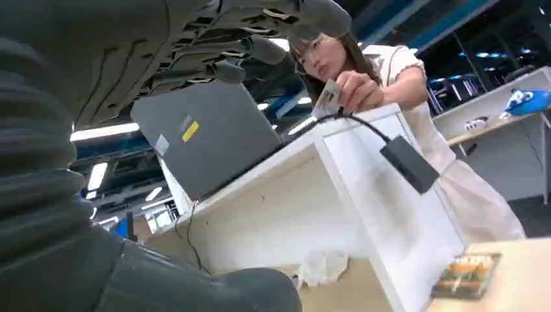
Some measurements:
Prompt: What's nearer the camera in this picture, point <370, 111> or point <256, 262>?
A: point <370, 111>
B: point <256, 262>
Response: A

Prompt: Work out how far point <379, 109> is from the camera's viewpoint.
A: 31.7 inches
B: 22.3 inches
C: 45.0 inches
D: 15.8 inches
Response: D

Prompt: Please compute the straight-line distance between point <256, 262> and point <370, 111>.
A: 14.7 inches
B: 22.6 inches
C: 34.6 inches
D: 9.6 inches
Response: B

